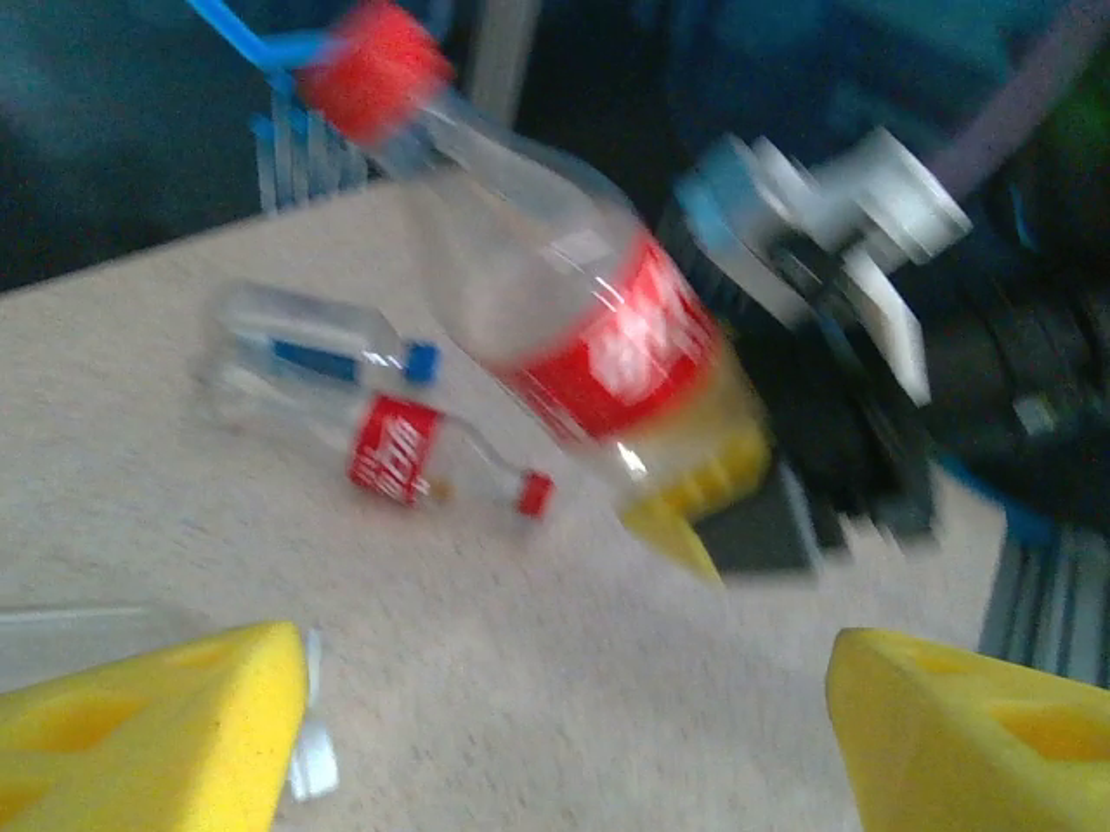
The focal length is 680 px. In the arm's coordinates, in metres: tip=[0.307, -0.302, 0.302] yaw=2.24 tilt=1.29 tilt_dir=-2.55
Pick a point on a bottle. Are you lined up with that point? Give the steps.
Bottle: pixel (406, 451)
Spot straight below the gripper: below the image
Error right in the image ≈ -0.040 m
Error up in the image ≈ 0.240 m
Image right, in the arm's axes = (cos(yaw), sin(yaw)) = (cos(2.24), sin(2.24)) = (-0.620, 0.784)
Image up, in the arm's axes = (-sin(yaw), cos(yaw)) = (-0.784, -0.620)
Move = error right × image right + error up × image up = -0.040 × (-0.620, 0.784) + 0.240 × (-0.784, -0.620) = (-0.163, -0.180) m
New position = tip + move = (0.307, -0.302) + (-0.163, -0.180) = (0.144, -0.482) m
Distance to move = √((-0.163)² + (-0.180)²) = 0.243 m
Lined up (within 0.02 m)? 0.243 ≥ 0.02, so no
